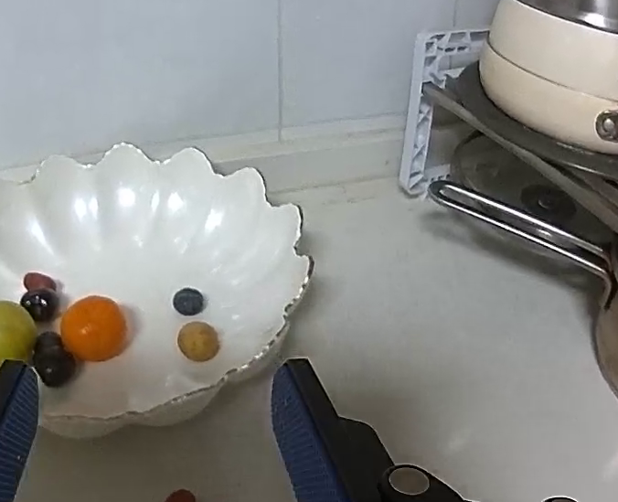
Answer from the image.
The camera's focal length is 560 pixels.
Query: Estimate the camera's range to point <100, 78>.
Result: Approximately 439 millimetres.
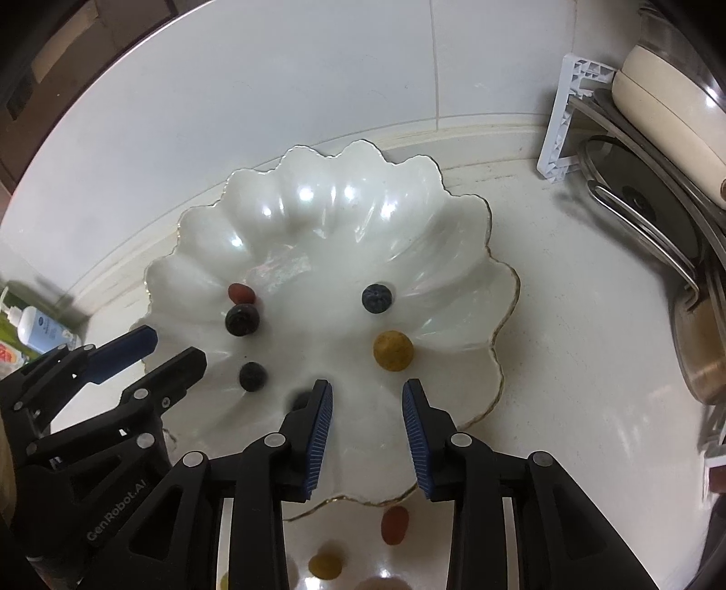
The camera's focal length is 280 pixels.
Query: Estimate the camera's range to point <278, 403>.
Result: Approximately 192 millimetres.
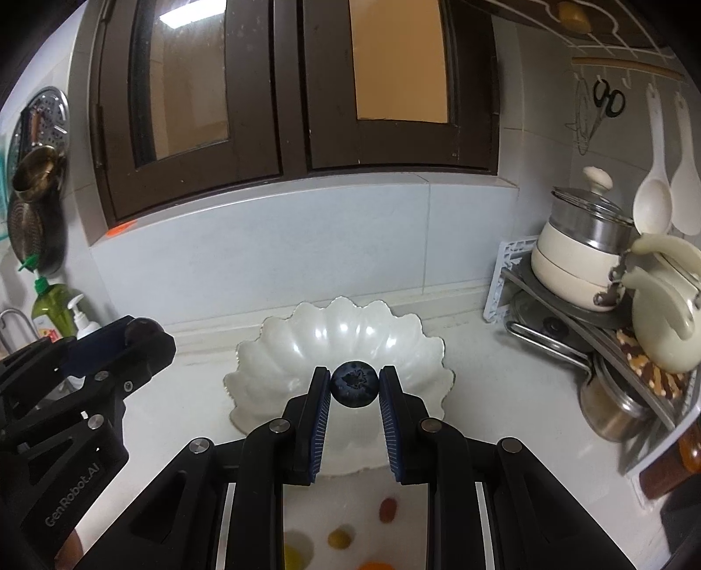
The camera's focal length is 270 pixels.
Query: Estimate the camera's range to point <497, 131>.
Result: Approximately 390 millimetres.
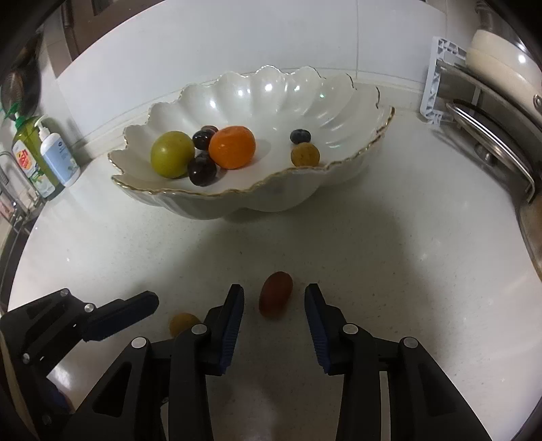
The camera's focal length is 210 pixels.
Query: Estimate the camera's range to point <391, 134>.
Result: Approximately 233 millimetres.
